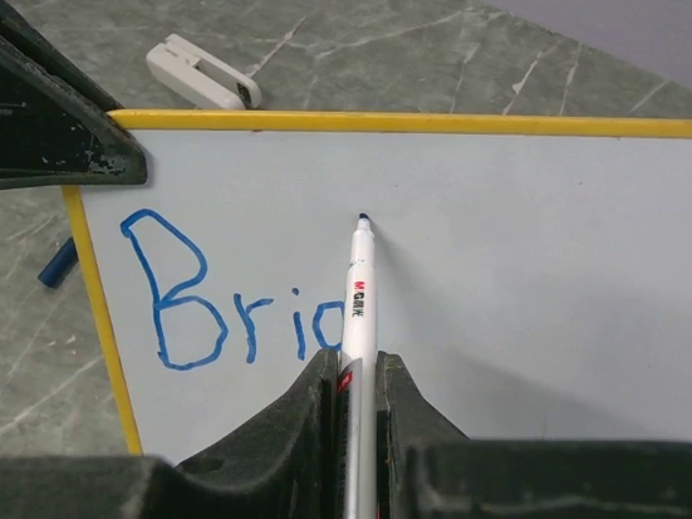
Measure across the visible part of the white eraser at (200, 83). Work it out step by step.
Real size ≈ 4.3 cm
Endpoints: (190, 101), (216, 58)
Size in pixels = √((216 − 190)² + (101 − 58)²) = 50 px
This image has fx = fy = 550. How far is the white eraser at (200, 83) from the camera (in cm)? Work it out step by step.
Depth = focal length × real size / size in pixels = 550 × 4.3 / 50 = 47.3 cm
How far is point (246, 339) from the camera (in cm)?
22.8
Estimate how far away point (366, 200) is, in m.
0.201
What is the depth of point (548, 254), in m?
0.213
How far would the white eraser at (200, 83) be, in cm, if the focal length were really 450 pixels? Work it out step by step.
Depth = focal length × real size / size in pixels = 450 × 4.3 / 50 = 38.7 cm
